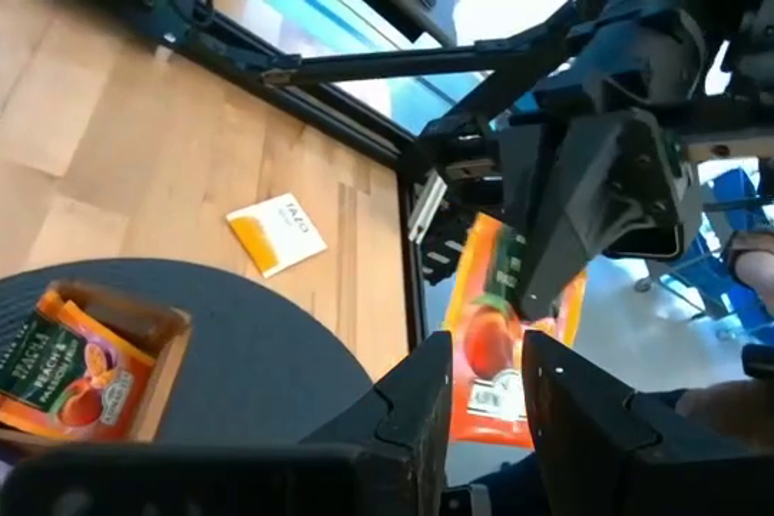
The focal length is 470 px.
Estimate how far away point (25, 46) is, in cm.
35.8
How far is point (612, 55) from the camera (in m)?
0.209
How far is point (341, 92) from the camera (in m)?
0.579
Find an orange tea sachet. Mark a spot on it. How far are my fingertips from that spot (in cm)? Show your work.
Where the fingertips would meet: pixel (480, 344), depth ~ 11.0 cm
Orange tea sachet: pixel (62, 392), depth ~ 25.7 cm
Forward = object depth - fingertip depth = 25.7 - 11.0 = 14.7 cm
Right of the fingertips ~ -22.0 cm
Down from the fingertips ~ 5.3 cm
Straight-line distance = sqrt(forward**2 + right**2 + down**2) = sqrt(14.7**2 + (-22.0)**2 + 5.3**2) = 27.0 cm
